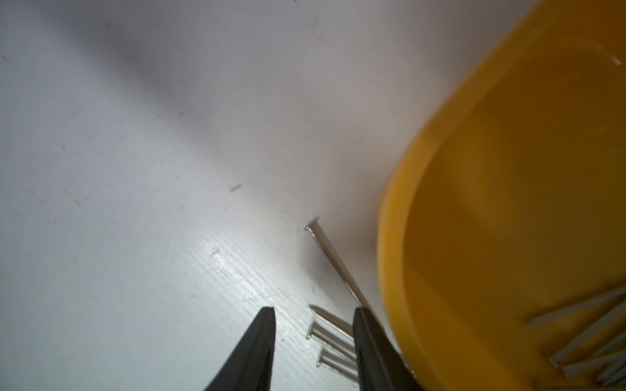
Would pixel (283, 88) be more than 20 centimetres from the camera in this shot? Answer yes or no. no
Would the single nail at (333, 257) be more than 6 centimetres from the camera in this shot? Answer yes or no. yes
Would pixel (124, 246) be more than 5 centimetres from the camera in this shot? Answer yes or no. yes
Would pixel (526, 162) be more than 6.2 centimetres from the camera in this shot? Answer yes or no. yes
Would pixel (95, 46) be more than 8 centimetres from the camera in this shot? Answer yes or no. yes
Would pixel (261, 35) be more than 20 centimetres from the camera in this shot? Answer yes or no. no
